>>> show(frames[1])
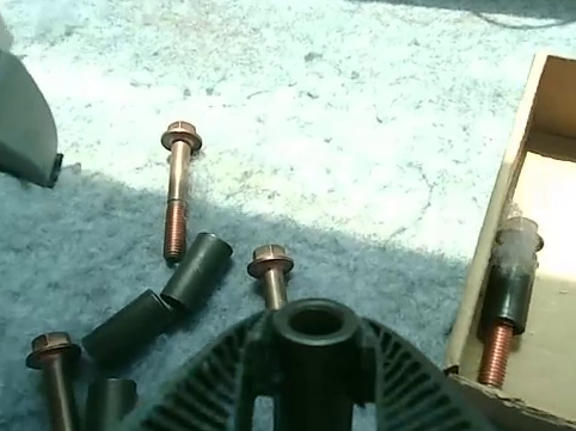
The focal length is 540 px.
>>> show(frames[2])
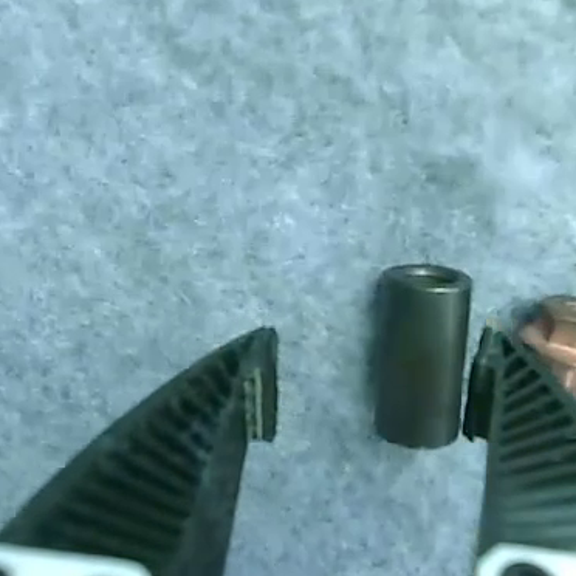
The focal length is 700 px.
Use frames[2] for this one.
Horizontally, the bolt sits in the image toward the right.
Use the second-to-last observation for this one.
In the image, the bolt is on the left.
